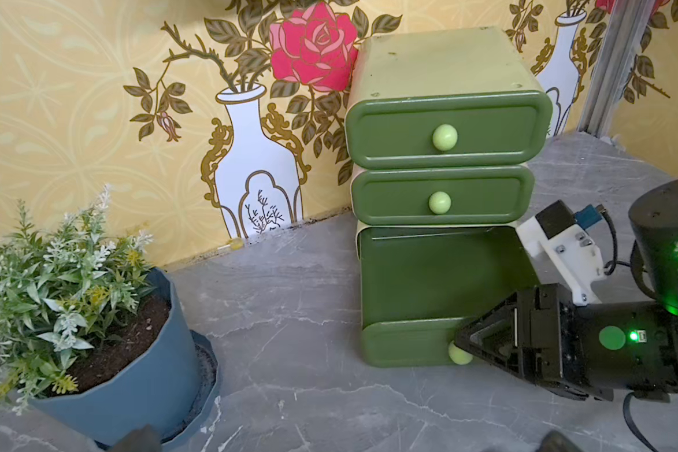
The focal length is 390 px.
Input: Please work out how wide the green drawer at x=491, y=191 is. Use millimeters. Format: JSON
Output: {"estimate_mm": 63}
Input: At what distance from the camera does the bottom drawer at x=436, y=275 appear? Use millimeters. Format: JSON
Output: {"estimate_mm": 412}
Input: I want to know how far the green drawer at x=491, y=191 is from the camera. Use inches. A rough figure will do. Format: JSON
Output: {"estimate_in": 16}
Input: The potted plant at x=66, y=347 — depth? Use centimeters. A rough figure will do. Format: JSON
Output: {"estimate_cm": 25}
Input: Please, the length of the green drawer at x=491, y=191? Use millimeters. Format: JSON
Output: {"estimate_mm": 193}
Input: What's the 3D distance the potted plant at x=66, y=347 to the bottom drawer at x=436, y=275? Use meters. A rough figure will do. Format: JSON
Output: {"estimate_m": 0.33}
